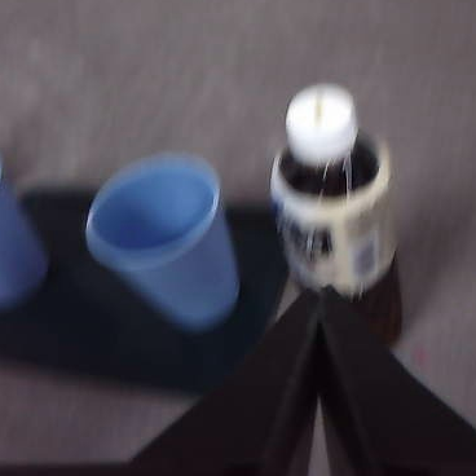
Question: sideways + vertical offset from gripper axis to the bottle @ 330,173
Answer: Move the gripper 0.6 cm right and 3.5 cm down.

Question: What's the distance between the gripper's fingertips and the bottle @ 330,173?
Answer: 16.5 cm, roughly.

